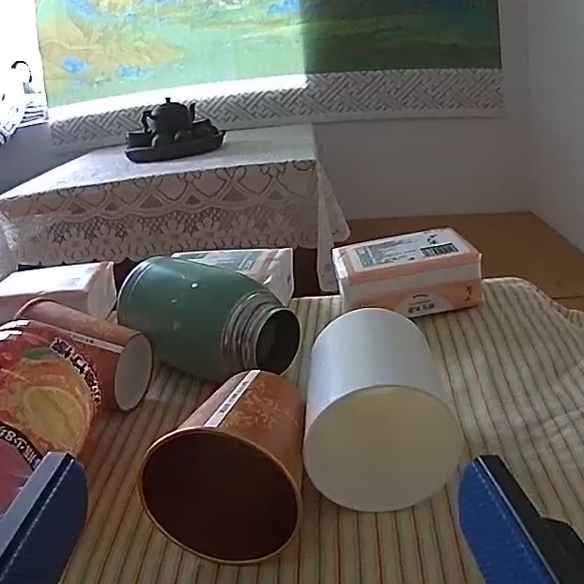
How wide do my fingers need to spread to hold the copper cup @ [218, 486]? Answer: The copper cup @ [218, 486] is roughly 6.9 cm across.
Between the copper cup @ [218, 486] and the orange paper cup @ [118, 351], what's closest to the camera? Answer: From the camera's viewpoint, the closer of the copper cup @ [218, 486] and the orange paper cup @ [118, 351] is the copper cup.
